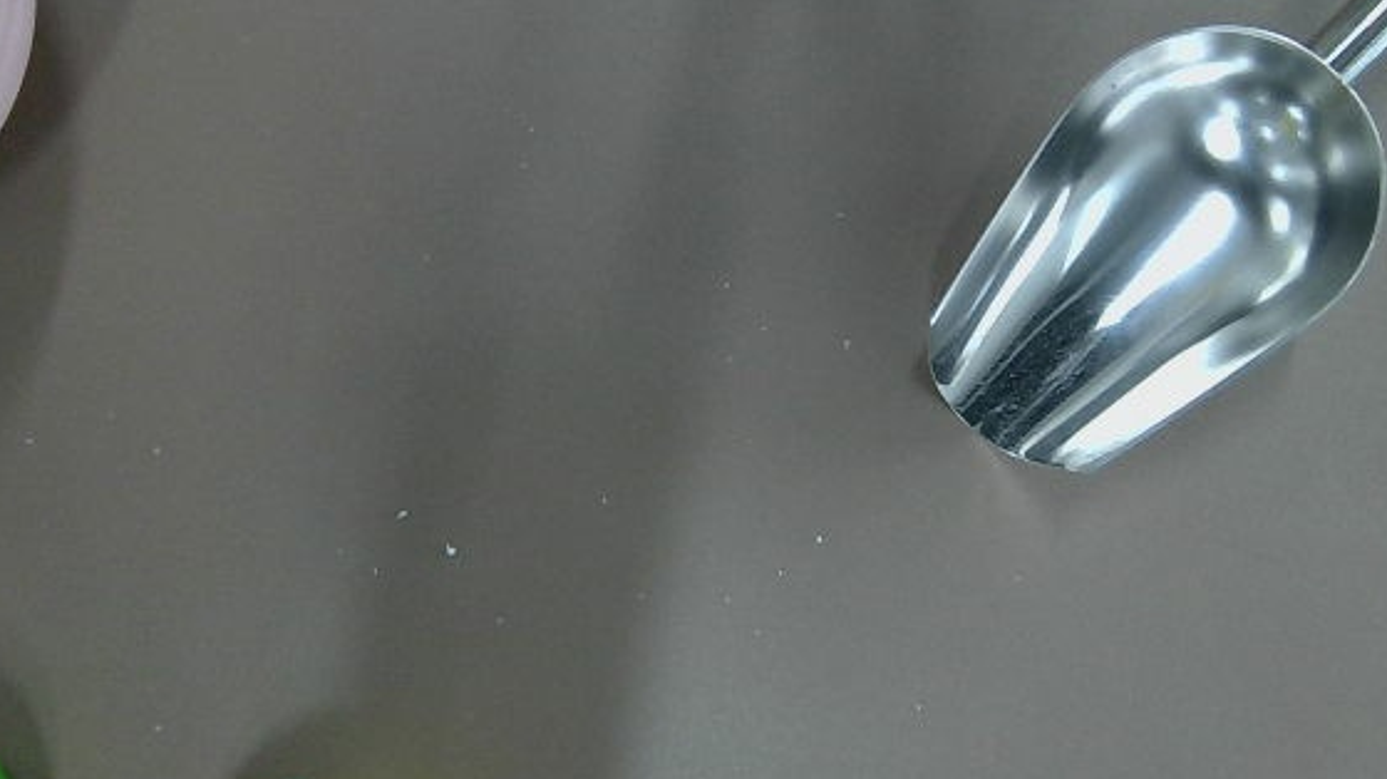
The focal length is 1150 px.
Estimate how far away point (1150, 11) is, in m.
0.382
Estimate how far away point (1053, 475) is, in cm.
37.0
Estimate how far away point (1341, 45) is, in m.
0.342
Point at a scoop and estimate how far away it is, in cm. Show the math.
Position in the image: (1194, 212)
Endpoints: (1193, 31), (1356, 271)
Apparent span = √((1356 - 1193)² + (271 - 31)²) = 290 px
Physical span ≈ 8.7 cm
Distance from the camera = focal length · physical span / apparent span = 1150 · 8.7 / 290 = 34.5 cm
